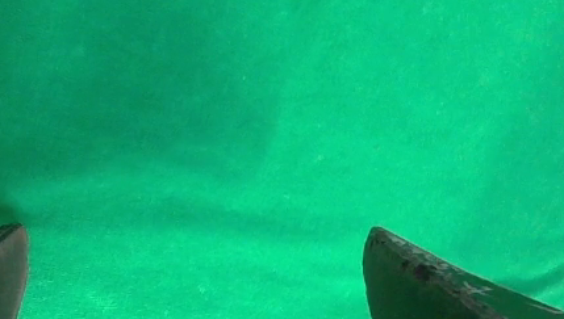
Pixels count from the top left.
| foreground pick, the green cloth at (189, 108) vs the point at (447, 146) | The green cloth at (189, 108). |
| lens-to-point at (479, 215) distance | 10.8 inches. |
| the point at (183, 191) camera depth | 6.6 inches. |
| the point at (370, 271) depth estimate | 5.8 inches. |
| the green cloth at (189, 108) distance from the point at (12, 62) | 2.0 inches. |
